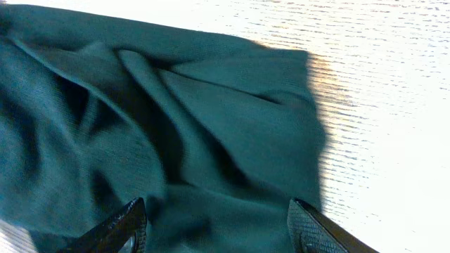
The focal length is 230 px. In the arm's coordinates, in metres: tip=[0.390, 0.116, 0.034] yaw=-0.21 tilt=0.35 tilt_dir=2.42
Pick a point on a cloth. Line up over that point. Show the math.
Cloth: at (157, 112)
Where the gripper would land: (242, 172)
Gap right in the image ~ -0.053 m
Gap up in the image ~ 0.031 m
Image right, in the arm's axes = (cos(yaw), sin(yaw)) = (cos(-0.21), sin(-0.21)) = (0.978, -0.208)
Image up, in the arm's axes = (-sin(yaw), cos(yaw)) = (0.208, 0.978)
Move = gap right * image right + gap up * image up = -0.053 * (0.978, -0.208) + 0.031 * (0.208, 0.978) = (-0.045, 0.041) m
Goal = tip + move = (0.390, 0.116) + (-0.045, 0.041) = (0.345, 0.157) m
Length of the move = sqrt((-0.045)**2 + 0.041**2) = 0.061 m
Lined up before moving (within 0.02 m)? 0.061 >= 0.02, so no
